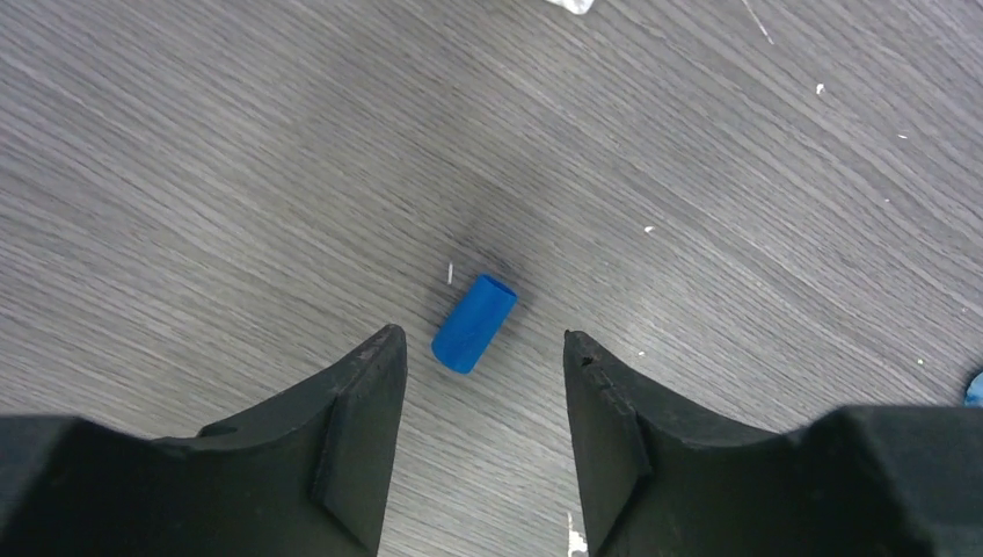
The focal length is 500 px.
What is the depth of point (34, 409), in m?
0.17
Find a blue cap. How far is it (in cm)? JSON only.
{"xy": [475, 319], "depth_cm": 16.1}
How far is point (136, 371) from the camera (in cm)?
16.6
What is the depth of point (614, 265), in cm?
17.3
